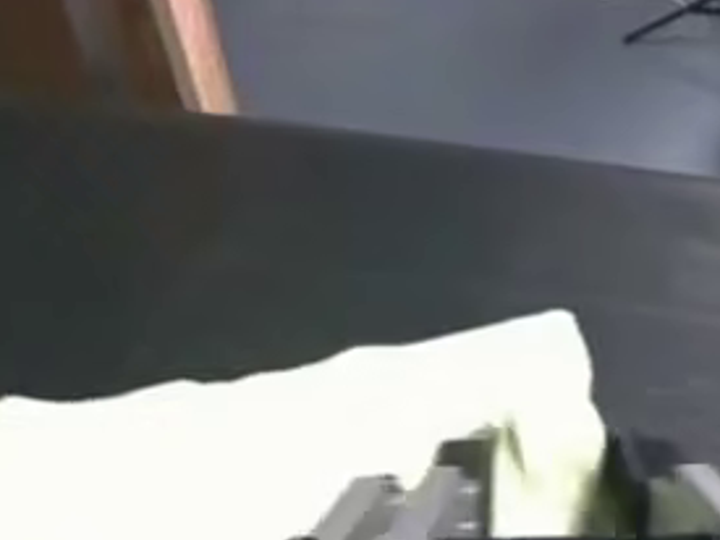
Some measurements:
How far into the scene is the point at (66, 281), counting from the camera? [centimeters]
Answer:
About 26.4 cm.
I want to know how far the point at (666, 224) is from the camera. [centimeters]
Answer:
About 25.0 cm.
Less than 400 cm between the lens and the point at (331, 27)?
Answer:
Yes.
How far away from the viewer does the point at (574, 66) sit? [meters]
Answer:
About 1.795 m.
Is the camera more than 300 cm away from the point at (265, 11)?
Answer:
No.
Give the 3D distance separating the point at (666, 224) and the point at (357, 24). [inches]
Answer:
About 72.8 in.
